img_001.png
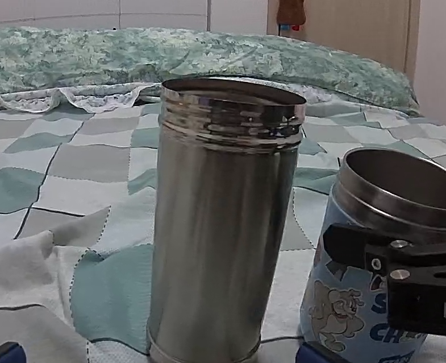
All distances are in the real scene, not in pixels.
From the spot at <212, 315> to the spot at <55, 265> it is 143 mm.
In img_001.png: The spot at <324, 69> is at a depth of 1020 mm.
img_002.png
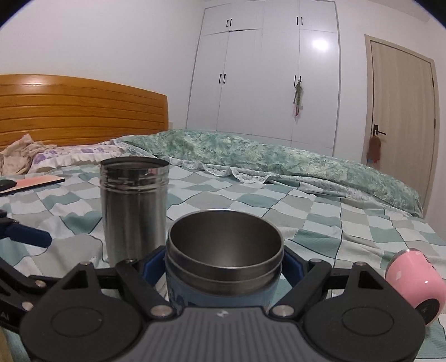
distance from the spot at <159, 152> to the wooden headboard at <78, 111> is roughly 746 mm
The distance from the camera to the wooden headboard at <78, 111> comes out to 1100 mm.
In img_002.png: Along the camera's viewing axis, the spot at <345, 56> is 1464 mm out.
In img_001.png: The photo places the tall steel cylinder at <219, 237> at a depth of 174 mm.
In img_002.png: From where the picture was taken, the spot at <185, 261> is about 97 mm away.
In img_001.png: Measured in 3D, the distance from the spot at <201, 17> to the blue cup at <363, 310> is 2049 mm.
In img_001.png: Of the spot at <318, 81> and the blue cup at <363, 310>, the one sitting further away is the spot at <318, 81>.
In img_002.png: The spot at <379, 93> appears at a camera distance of 1416 mm.
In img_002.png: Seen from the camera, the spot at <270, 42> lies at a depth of 1762 mm.
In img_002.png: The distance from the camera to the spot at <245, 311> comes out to 57 mm.
